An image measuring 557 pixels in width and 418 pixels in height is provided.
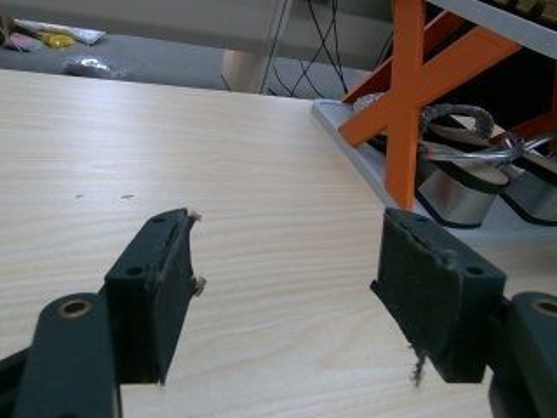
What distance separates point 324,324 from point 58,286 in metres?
0.16

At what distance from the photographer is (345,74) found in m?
2.05

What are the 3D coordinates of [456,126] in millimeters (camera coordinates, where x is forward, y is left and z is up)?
(527, -242, 112)

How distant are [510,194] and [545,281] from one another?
10.2cm

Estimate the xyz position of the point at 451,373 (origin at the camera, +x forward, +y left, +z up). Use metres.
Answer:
(0.078, -0.035, -0.033)

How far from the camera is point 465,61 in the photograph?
0.944ft

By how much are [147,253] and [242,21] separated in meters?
1.66

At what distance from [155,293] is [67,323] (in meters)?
0.02

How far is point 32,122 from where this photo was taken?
30.9cm

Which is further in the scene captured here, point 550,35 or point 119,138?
point 119,138

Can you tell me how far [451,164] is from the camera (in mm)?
328

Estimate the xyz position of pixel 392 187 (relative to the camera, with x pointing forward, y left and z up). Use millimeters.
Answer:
(356, -105, 20)

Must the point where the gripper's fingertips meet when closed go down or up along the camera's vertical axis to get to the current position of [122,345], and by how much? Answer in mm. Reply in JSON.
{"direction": "down", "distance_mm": 19}

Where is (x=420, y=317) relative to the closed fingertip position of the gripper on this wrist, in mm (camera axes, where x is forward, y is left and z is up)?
(-27, -29, -17)

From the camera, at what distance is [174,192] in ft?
0.96

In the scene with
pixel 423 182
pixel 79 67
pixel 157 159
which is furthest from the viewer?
pixel 79 67

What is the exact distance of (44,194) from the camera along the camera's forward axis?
25.2 centimetres

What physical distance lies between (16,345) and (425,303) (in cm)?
18.8

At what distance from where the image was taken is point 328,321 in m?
0.24

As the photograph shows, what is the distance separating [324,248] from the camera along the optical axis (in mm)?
294

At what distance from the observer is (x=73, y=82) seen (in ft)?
1.25

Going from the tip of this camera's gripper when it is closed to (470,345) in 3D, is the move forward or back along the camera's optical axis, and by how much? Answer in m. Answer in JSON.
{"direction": "back", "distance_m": 0.038}

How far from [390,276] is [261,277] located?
6.25 inches

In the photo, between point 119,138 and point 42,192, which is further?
point 119,138

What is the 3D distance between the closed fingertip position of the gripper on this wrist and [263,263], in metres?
0.15

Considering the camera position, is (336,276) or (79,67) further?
(79,67)

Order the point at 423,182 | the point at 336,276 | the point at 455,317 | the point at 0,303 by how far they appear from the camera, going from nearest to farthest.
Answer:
the point at 455,317, the point at 0,303, the point at 336,276, the point at 423,182
